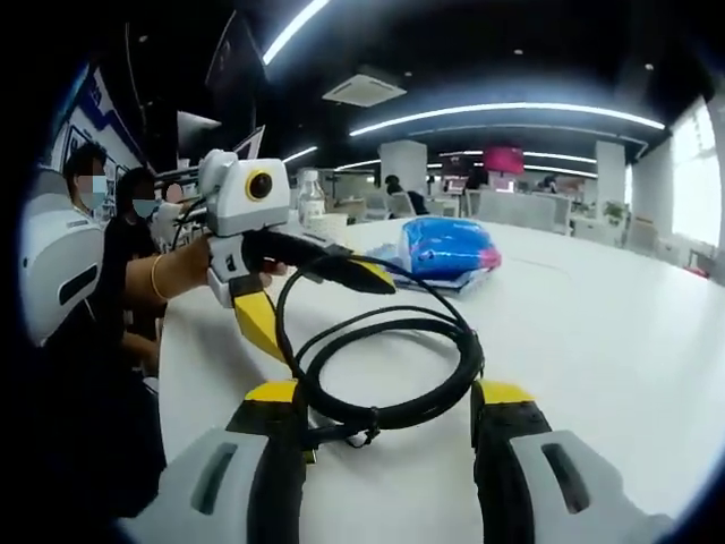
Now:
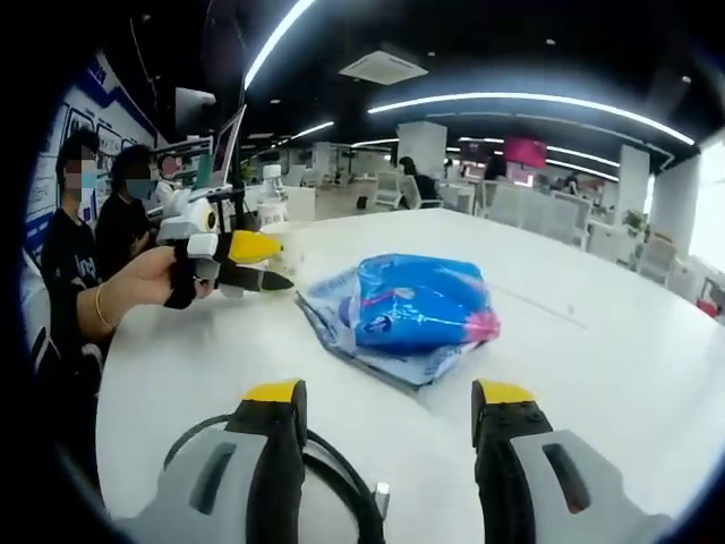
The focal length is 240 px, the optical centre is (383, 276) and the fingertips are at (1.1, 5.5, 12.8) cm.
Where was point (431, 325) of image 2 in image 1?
[456, 257]
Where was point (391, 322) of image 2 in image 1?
[433, 254]
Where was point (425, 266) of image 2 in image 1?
[446, 224]
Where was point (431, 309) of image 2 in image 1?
[454, 249]
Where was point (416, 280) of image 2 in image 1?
[442, 233]
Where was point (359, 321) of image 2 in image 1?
[412, 257]
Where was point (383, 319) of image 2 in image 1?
[428, 252]
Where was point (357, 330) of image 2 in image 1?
[413, 261]
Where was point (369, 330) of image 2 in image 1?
[421, 259]
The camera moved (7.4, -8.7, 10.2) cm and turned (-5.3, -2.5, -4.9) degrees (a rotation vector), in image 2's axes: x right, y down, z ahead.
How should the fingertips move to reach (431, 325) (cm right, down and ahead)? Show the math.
Match in image 1: (456, 257)
Lens distortion: small
Corrected for the turn = (456, 257) rotated by (5.3, 2.5, 4.9) degrees = (471, 241)
Parallax in y = 241 − 325 = -84 px
Pixels from centre = 241 − 276 = -35 px
Depth = (focal length × move down − pixels from centre × move ahead) ÷ parallax = (240 × (-8.7) − (-35) × 10.2) ÷ (-84) = (-2088 − (-357)) ÷ (-84) = -1731 ÷ (-84) = 20.6 cm
Right of the camera ≈ 4.2 cm
Down from the camera ≈ 4.4 cm
Offset = (right, down, depth) − fingertips = (4.2, 4.4, 20.6) − (1.1, 5.5, 12.8) = (3.1, -1.1, 7.8) cm
Would closing now pinch that exact spot? no
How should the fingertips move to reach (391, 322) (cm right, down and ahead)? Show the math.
Match in image 1: (433, 254)
Lens distortion: small
Corrected for the turn = (433, 254) rotated by (5.3, 2.5, 4.9) degrees = (447, 236)
Parallax in y = 236 − 322 = -86 px
Pixels from centre = 236 − 276 = -40 px
Depth = (focal length × move down − pixels from centre × move ahead) ÷ parallax = (240 × (-8.7) − (-40) × 10.2) ÷ (-86) = (-2088 − (-408)) ÷ (-86) = -1680 ÷ (-86) = 19.5 cm
Right of the camera = (x − centre x) × depth ÷ focal length = (391 − 383) × 19.5 ÷ 240 = 0.7 cm
Down from the camera = (y − centre y) × depth ÷ focal length = (322 − 276) × 19.5 ÷ 240 = 3.7 cm
Offset = (right, down, depth) − fingertips = (0.7, 3.7, 19.5) − (1.1, 5.5, 12.8) = (-0.4, -1.8, 6.7) cm
Would closing now pinch that exact spot? no
